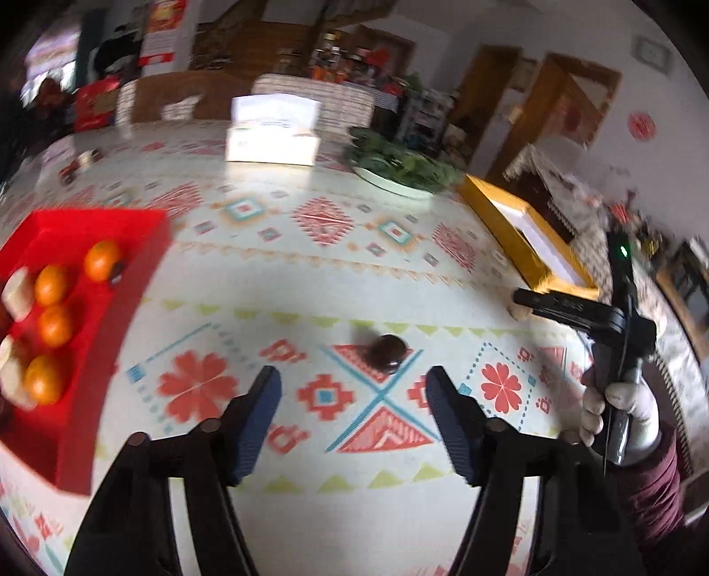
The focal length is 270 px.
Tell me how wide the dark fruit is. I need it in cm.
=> 2.7
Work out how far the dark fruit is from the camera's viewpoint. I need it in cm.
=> 18.5
